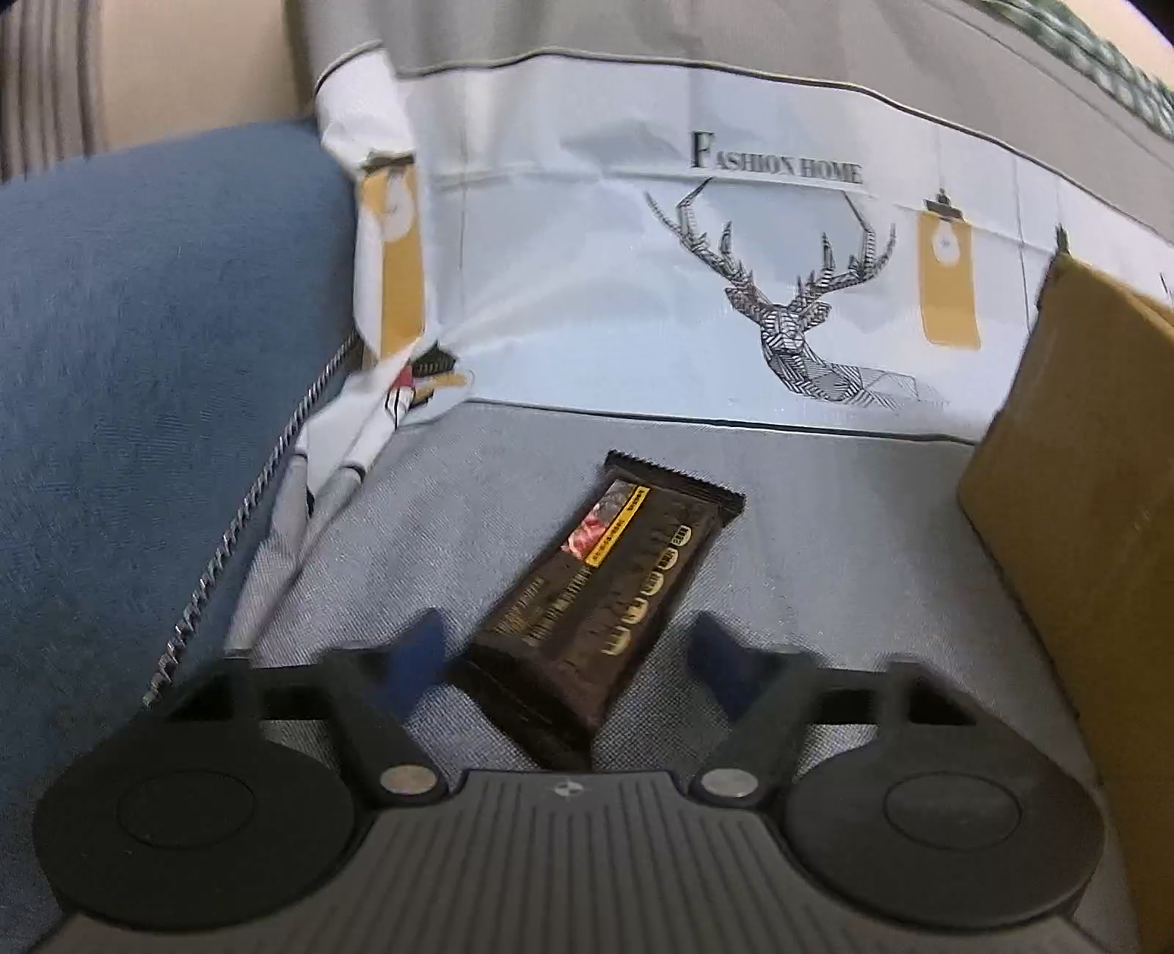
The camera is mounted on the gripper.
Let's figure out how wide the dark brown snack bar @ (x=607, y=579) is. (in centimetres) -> The estimated width of the dark brown snack bar @ (x=607, y=579) is 4.5 centimetres.
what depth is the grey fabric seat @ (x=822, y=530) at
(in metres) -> From the lens, the grey fabric seat @ (x=822, y=530) is about 0.201 metres away.
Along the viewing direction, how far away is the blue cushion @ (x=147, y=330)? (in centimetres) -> Measured from the camera, the blue cushion @ (x=147, y=330) is 10.9 centimetres away.
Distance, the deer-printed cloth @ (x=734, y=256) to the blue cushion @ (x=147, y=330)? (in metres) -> The estimated distance from the blue cushion @ (x=147, y=330) to the deer-printed cloth @ (x=734, y=256) is 0.347 metres.
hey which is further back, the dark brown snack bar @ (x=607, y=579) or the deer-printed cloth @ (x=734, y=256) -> Of the dark brown snack bar @ (x=607, y=579) and the deer-printed cloth @ (x=734, y=256), the one with the larger depth is the deer-printed cloth.
